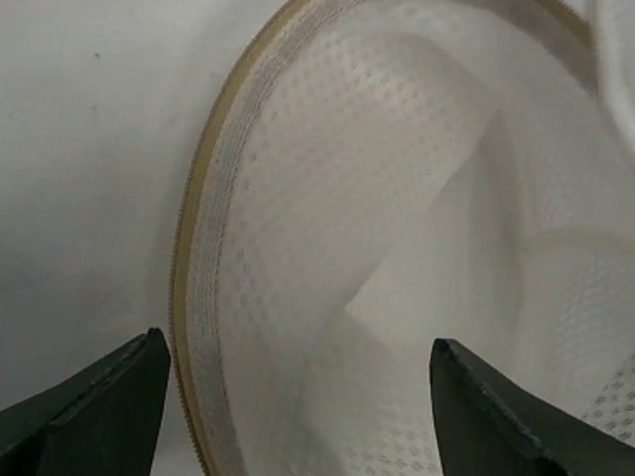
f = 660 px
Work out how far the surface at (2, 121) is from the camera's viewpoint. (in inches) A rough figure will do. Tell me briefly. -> The depth of the surface at (2, 121) is 6 in.
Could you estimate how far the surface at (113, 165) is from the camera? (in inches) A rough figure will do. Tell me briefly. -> The depth of the surface at (113, 165) is 7 in.
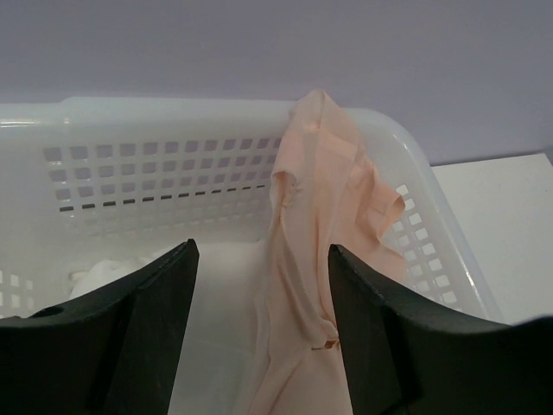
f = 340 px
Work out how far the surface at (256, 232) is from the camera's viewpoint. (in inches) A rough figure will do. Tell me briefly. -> The depth of the surface at (256, 232) is 10 in.
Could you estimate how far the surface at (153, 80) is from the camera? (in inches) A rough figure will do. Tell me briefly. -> The depth of the surface at (153, 80) is 6 in.
